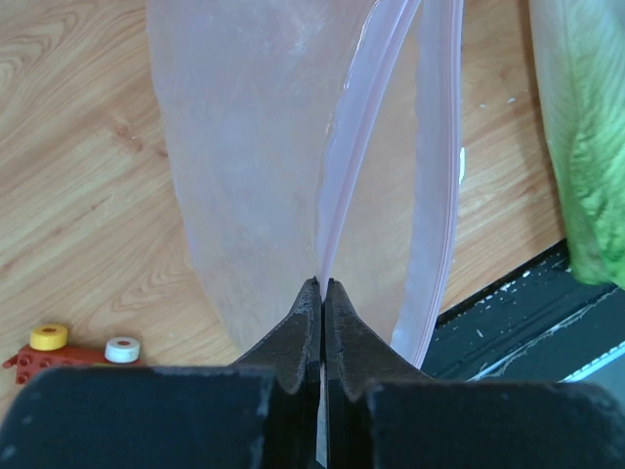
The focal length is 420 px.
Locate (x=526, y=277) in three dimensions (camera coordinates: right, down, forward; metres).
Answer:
(0.202, 0.040, 0.388)

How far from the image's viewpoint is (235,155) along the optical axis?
1.118 feet

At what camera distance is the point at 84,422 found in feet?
0.105

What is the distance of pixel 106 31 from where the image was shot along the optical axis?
346 millimetres

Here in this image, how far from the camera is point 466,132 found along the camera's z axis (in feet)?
1.198

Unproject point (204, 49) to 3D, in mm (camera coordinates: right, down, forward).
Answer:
(-85, -147, 338)

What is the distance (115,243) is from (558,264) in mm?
404

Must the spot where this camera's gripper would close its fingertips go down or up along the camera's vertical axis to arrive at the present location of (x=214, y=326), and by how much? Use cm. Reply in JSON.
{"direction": "down", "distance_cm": 6.5}

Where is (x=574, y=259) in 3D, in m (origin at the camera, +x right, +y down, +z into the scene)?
(0.232, 0.022, 0.362)

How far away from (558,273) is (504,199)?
90mm

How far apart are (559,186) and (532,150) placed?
39 mm

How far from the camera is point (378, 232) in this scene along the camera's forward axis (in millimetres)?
369

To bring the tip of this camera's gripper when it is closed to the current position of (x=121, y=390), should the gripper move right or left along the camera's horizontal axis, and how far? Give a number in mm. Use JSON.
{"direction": "left", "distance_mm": 19}

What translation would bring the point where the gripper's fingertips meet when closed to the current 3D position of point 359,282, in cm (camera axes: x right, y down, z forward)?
(3.8, 2.4, 22.7)

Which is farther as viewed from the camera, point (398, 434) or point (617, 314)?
point (617, 314)

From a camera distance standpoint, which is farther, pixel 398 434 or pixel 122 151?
pixel 122 151

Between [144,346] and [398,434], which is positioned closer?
[398,434]

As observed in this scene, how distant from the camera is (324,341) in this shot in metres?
0.098

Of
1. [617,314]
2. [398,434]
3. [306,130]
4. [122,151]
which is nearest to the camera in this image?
[398,434]

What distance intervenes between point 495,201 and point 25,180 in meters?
0.409

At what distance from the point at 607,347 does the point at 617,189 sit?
7.21 inches

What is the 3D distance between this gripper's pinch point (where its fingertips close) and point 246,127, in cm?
22.1

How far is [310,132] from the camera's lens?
320 mm

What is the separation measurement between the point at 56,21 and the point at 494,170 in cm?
38.7

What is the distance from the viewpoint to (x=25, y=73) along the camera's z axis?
0.350 meters

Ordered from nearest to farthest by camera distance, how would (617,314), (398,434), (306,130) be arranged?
(398,434)
(306,130)
(617,314)

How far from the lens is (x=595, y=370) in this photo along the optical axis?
15.85 inches
